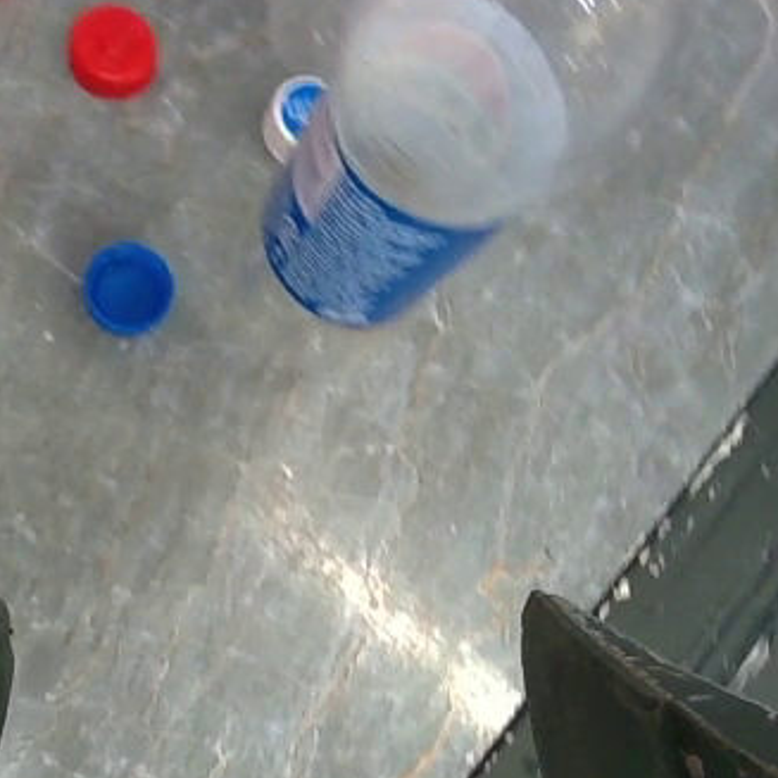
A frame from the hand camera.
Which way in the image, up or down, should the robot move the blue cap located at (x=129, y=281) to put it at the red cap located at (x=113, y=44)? up
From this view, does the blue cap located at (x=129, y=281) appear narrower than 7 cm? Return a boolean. true
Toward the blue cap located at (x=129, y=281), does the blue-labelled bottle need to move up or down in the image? down
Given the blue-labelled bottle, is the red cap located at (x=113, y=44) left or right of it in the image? left
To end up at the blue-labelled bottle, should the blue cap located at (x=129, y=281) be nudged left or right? right
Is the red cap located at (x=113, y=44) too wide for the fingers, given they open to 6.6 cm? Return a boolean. false
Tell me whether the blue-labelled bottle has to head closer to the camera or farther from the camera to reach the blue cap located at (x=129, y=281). farther
